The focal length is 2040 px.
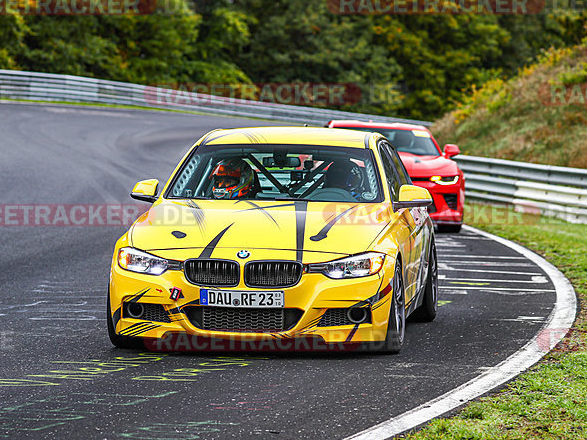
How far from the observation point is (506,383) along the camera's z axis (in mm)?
12592

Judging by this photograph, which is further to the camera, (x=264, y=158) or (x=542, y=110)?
(x=542, y=110)

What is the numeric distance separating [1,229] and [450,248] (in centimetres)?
610

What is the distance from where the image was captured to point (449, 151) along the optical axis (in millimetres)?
31540

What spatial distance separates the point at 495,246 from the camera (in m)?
28.6

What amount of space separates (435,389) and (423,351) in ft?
7.88

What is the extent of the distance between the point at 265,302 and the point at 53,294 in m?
5.90

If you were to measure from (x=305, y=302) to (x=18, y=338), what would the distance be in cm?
265

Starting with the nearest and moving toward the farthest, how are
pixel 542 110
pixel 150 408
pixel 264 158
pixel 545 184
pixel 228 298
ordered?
pixel 150 408, pixel 228 298, pixel 264 158, pixel 545 184, pixel 542 110

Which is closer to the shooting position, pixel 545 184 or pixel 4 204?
pixel 4 204

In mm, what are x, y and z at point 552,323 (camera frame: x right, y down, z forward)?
(2158, 862, 17018)

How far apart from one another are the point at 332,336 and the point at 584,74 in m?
47.5

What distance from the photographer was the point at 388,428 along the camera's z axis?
34.6ft

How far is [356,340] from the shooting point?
45.5ft

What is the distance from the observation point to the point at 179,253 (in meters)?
13.9

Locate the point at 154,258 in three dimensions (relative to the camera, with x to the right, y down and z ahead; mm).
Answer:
(-956, 265, 14028)

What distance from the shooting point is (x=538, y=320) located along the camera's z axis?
57.0 feet

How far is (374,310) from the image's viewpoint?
45.2ft

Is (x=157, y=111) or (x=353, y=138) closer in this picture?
(x=353, y=138)

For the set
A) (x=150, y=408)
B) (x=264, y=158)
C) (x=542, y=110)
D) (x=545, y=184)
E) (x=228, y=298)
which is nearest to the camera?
(x=150, y=408)

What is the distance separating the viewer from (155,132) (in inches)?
2375

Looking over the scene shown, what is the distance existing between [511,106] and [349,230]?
50023mm

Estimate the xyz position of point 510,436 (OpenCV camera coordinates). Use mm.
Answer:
(1090, 1087, 10253)
